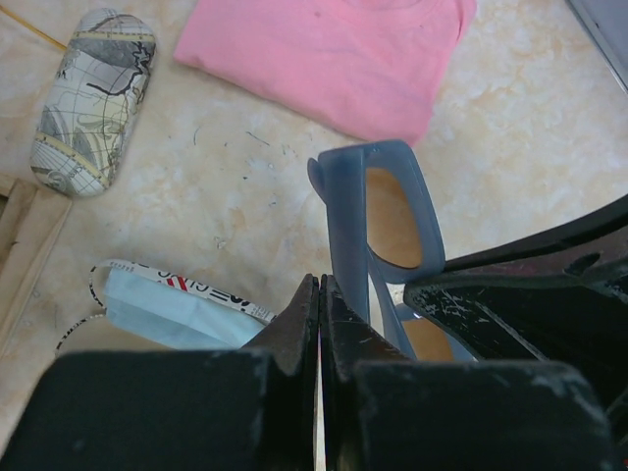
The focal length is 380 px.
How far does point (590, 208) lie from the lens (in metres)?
0.393

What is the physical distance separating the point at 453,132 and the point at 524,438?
0.390m

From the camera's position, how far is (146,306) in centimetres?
29.8

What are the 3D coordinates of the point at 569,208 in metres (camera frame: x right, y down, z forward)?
(0.258, -0.028, 0.390)

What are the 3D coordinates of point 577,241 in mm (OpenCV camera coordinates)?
(80, 2, 117)

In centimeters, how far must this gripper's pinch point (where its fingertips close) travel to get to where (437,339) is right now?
6.2

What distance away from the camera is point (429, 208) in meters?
0.140

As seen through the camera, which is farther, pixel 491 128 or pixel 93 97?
pixel 491 128

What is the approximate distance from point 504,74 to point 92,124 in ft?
1.290

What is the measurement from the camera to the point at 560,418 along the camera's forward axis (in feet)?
0.099

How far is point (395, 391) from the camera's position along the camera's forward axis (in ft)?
0.104

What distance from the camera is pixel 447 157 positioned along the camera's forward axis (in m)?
0.377

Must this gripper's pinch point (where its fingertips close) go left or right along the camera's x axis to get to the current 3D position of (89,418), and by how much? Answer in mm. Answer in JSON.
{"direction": "left", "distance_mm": 19}

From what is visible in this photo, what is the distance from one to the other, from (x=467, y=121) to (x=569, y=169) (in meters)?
0.121

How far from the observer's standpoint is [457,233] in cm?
37.0

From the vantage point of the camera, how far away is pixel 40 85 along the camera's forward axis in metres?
0.331

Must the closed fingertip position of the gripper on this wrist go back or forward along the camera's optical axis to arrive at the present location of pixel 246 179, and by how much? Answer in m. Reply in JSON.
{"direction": "forward", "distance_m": 0.198}

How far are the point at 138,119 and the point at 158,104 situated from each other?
0.022 metres

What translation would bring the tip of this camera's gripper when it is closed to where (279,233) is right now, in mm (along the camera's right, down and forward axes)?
(-37, -22, 197)

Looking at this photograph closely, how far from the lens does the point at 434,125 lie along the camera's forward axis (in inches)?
14.92

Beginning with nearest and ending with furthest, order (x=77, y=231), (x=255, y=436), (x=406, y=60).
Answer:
(x=255, y=436), (x=77, y=231), (x=406, y=60)

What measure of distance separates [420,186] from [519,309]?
0.173 feet

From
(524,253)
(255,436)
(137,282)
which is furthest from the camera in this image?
(137,282)

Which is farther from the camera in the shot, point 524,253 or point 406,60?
point 406,60

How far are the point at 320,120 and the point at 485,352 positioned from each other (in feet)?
0.865

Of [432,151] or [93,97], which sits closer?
[93,97]

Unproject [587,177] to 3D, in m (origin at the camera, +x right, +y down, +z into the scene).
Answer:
(0.281, -0.062, 0.397)
